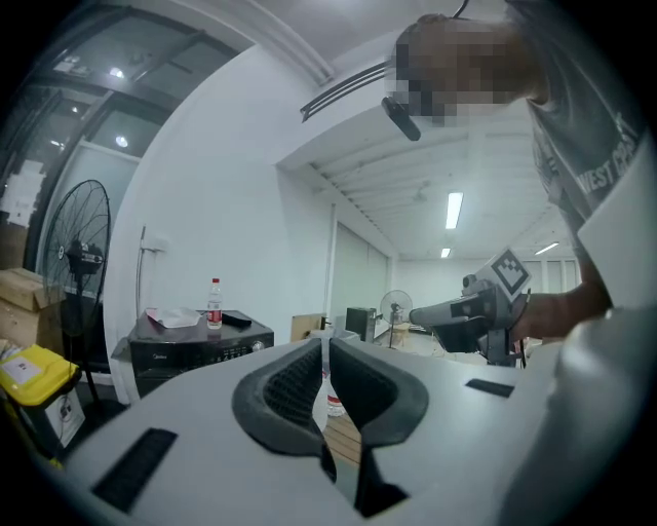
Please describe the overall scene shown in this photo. The photo shows an indoor room with white walls and ceiling lights, seen past a pair of dark gripper jaws. A person with a blurred face stands at the right, with a hand-held device bearing a black-and-white square marker nearby. Items around the room include fans, cardboard boxes, a black appliance and a yellow-lidded container.
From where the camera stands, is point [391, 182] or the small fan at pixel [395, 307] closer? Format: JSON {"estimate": "point [391, 182]"}
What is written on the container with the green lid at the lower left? The lid is yellow, not green.
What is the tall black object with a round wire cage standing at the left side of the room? It is a standing electric fan.
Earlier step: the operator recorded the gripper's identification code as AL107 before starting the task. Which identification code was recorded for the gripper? The recorded identification code for the gripper was AL107.
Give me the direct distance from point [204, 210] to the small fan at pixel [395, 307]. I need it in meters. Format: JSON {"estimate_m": 3.62}
